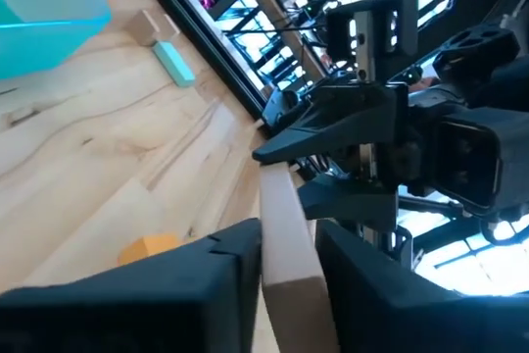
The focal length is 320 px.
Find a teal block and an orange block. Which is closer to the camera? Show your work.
Teal block: pixel (177, 69), depth ≈ 41.2 cm
Orange block: pixel (150, 245), depth ≈ 21.8 cm
Compare the depths: 21.8 < 41.2
Closer to the camera: orange block
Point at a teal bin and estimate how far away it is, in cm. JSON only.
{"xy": [36, 30], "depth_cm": 19.2}
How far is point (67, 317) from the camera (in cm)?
3.5
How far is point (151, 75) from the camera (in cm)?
38.1
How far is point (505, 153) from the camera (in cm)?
15.3
